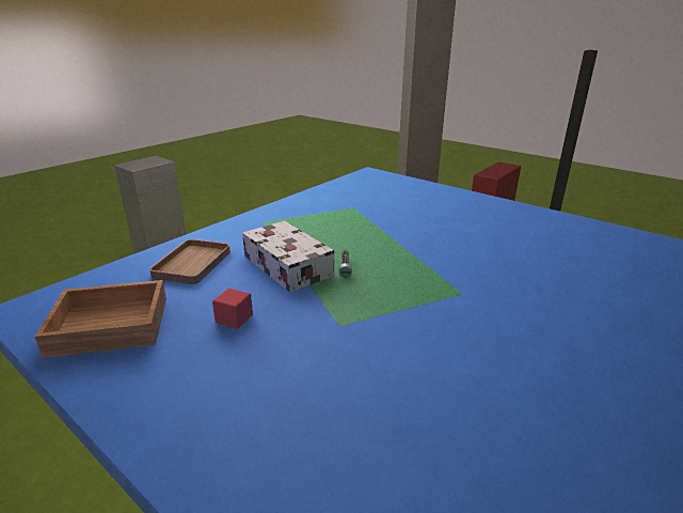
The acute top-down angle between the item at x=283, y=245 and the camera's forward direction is 38°.
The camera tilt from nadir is 63°.
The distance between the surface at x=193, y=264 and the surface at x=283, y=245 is 0.172m.
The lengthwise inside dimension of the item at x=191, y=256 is 0.125m.
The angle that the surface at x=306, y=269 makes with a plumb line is 0°.
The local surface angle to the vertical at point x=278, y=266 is 1°.
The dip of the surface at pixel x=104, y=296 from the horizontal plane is 90°.
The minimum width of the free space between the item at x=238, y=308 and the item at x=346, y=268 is 0.170m.
